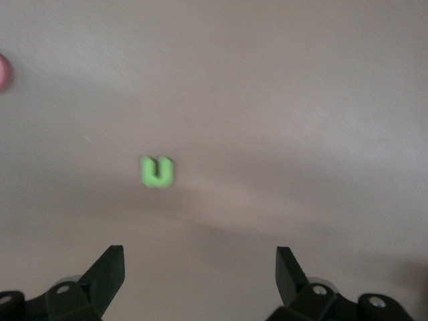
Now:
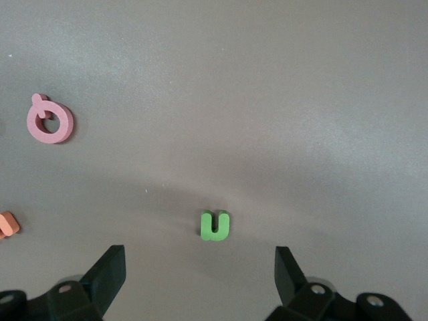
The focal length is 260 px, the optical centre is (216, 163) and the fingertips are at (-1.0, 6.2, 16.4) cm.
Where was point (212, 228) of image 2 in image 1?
[155, 174]
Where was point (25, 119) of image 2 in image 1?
out of view
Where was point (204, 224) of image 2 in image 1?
[147, 170]
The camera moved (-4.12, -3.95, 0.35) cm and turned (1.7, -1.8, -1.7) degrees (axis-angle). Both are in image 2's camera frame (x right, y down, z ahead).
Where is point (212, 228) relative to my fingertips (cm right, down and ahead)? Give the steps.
Match in image 1: (155, 174)
Lens distortion: small
With the camera's turn undone = (155, 174) rotated by (-1.7, 1.8, 1.7) degrees = (163, 180)
Disparity in x = 163 - 212 = -49 px
Pixels from centre = 163 - 216 = -53 px
Depth = (focal length * move right - pixels from centre * move ahead) / disparity = (260 * (-4.12) - (-53) * 0.35) / (-49) = (-1071.2 - (-18.55)) / (-49) = -1052.65 / (-49) = 21.5 cm
Right of the camera = (x - centre x) * depth / focal length = (212 - 216) * 21.5 / 260 = -0.3 cm
Down from the camera = (y - centre y) * depth / focal length = (228 - 163) * 21.5 / 260 = 5.4 cm
Offset = (right, down, depth) - fingertips = (-0.3, 5.4, 21.5) - (-1.0, 6.2, 16.4) = (0.7, -0.8, 5.1) cm
Between the fingers? no
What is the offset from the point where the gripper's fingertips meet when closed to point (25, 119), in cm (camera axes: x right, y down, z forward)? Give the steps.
Match in image 1: out of view, so can't triangulate
Depth by eye: about 20.5 cm
Right of the camera = (x - centre x) * depth / focal length = (25 - 216) * 20.5 / 260 = -15.1 cm
Down from the camera = (y - centre y) * depth / focal length = (119 - 163) * 20.5 / 260 = -3.5 cm
Offset = (right, down, depth) - fingertips = (-15.1, -3.5, 20.5) - (-1.0, 6.2, 16.4) = (-14.1, -9.7, 4.1) cm
Between the fingers? no
